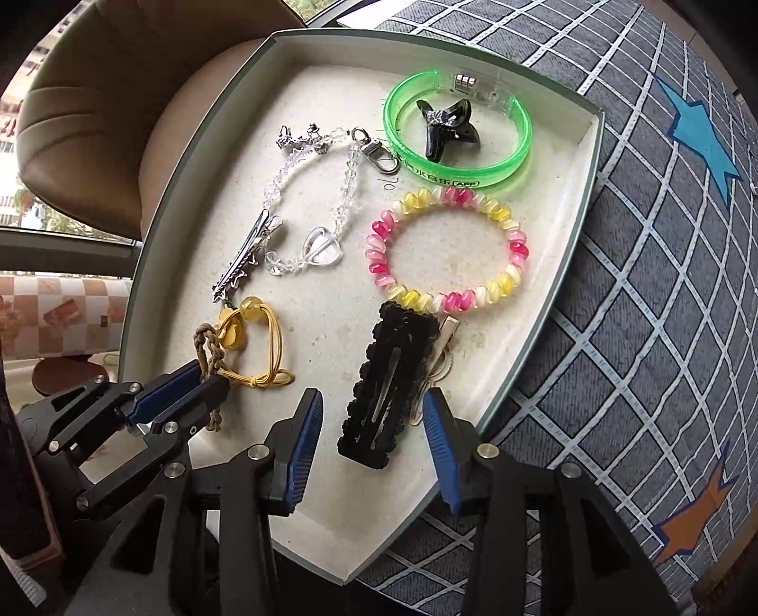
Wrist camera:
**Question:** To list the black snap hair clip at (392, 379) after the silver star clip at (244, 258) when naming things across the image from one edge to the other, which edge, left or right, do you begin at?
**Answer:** left

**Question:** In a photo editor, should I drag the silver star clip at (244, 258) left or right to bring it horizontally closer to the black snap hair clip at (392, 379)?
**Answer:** right

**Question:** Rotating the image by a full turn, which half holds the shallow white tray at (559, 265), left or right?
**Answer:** right

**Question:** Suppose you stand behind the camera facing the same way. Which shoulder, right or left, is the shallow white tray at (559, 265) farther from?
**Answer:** left

